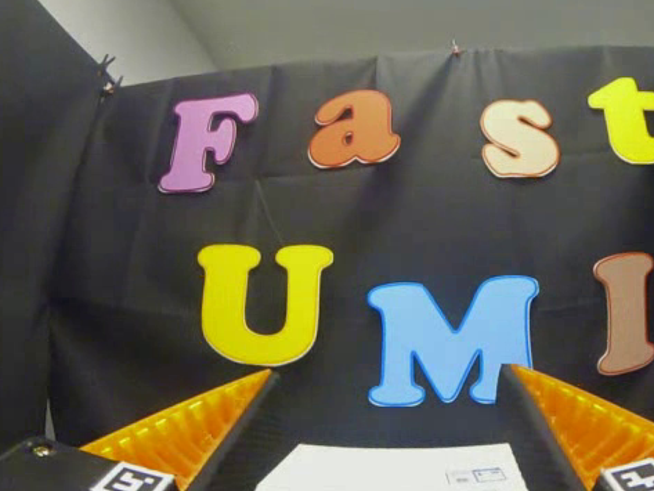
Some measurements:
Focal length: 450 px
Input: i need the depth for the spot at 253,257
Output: 0.990 m
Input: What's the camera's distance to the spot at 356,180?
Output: 1.008 m
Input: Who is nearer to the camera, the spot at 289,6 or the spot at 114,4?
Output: the spot at 114,4
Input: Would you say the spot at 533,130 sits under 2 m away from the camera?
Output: yes
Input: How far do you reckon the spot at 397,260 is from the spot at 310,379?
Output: 0.331 m
